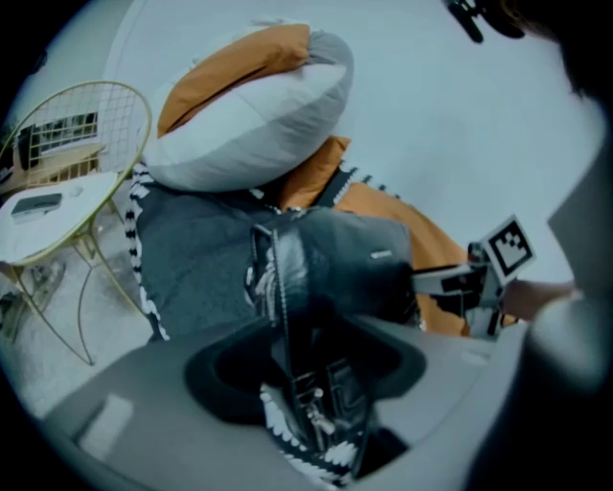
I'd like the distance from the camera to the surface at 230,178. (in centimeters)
approximately 31.2 cm
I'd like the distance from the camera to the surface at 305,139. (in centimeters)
approximately 30.5 cm
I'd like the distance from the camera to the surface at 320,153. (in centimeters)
approximately 42.3 cm
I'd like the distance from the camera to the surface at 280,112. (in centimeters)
approximately 23.3 cm
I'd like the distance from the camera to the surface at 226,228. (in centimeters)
approximately 34.5 cm
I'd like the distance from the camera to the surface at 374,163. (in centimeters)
approximately 50.0 cm
